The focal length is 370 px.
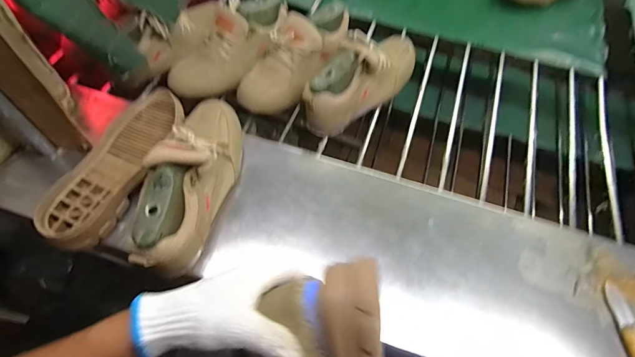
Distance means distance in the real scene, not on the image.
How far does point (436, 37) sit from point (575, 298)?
553 mm

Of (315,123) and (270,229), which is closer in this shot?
(270,229)

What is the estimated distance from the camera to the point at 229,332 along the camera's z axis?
12.35 inches

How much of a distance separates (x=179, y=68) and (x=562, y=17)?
0.836m

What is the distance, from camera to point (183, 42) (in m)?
0.679

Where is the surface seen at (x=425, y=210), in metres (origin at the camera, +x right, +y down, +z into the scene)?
(0.158, 0.046, 0.537)

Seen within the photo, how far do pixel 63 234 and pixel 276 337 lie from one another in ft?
1.081

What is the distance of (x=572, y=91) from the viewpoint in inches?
28.50

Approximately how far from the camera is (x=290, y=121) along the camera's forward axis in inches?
25.80

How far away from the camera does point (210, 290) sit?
34.9 centimetres

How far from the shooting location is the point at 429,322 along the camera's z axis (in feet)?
1.519

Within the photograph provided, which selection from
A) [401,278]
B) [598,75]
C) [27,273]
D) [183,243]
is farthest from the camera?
[598,75]

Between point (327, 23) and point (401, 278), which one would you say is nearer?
point (401, 278)

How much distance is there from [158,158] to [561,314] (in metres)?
0.548

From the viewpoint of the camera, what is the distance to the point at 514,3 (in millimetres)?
847

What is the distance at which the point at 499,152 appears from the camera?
41.40 inches

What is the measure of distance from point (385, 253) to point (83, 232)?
0.398m

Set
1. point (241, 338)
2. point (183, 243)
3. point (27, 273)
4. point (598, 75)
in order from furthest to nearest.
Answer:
point (598, 75)
point (27, 273)
point (183, 243)
point (241, 338)

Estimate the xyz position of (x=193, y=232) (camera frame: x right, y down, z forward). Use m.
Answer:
(-0.153, 0.067, 0.453)

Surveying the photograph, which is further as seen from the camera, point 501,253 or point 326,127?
point 326,127

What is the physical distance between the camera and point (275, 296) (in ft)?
1.128

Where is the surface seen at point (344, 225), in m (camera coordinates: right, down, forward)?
(0.038, 0.068, 0.528)

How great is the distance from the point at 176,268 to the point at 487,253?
1.368ft
